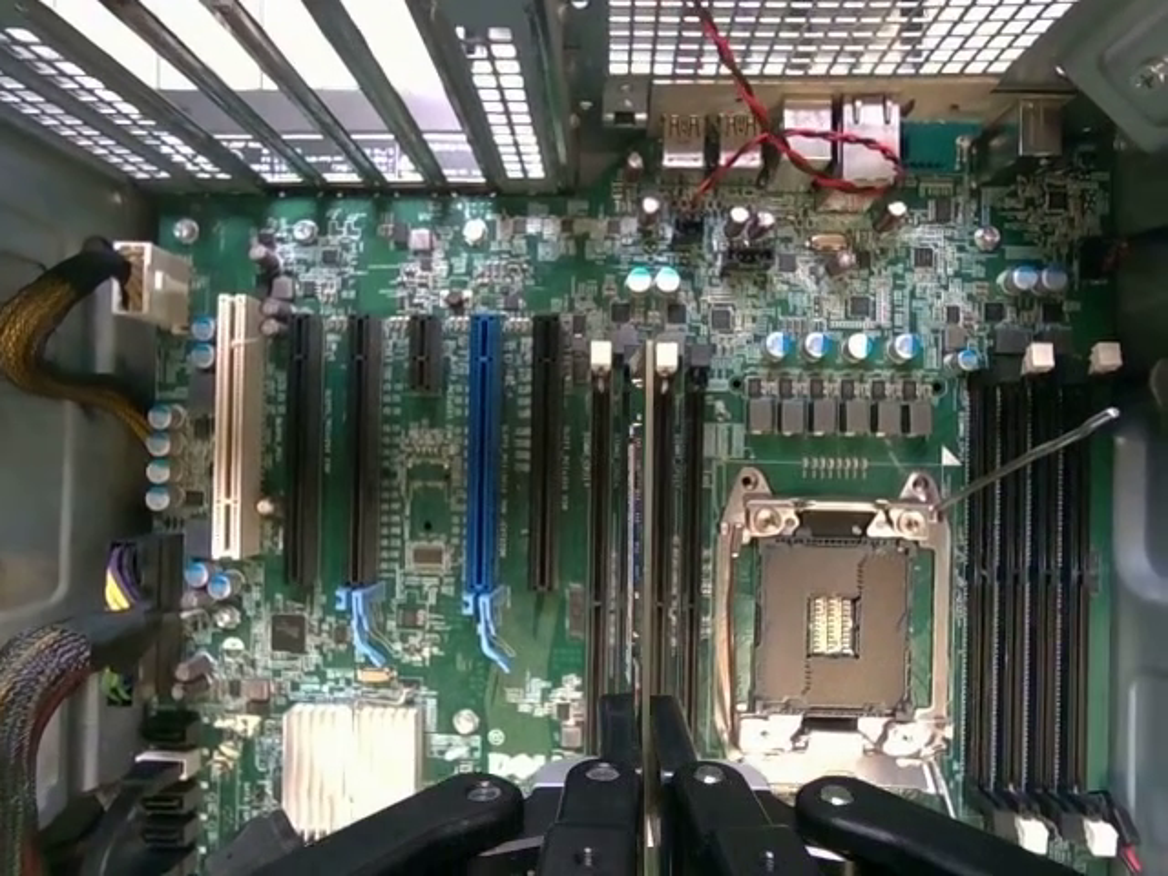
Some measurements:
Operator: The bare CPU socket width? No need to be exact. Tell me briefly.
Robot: The width of the bare CPU socket is 49 mm.
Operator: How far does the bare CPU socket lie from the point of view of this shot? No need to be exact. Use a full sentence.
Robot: The scene depth at the bare CPU socket is 237 mm.
